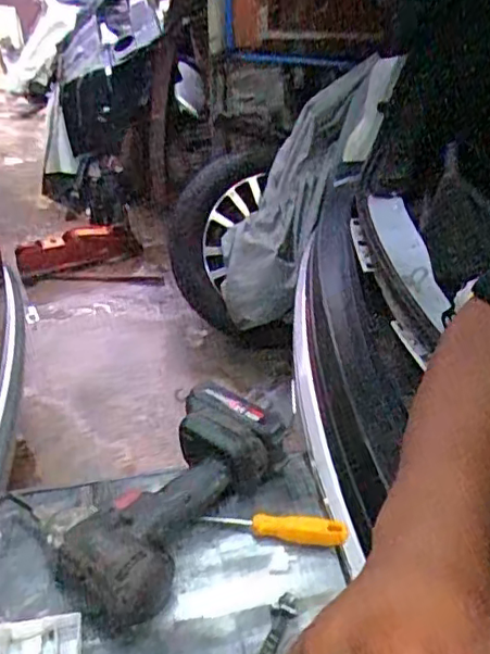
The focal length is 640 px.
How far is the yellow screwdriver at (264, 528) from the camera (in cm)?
61.3
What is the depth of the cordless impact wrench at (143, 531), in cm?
60.3
